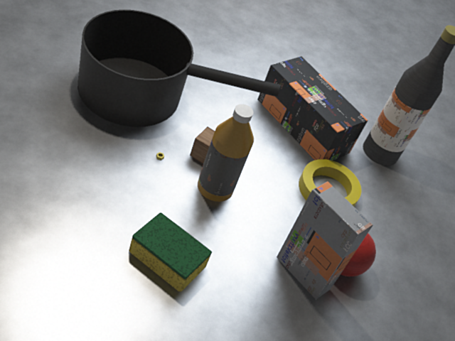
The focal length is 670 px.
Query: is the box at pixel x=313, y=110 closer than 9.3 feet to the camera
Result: Yes
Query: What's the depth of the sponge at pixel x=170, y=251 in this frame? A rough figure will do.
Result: 3 feet
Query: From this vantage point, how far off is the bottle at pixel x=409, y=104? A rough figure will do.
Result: 4 feet
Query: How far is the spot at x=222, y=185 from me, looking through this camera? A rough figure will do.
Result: 4 feet
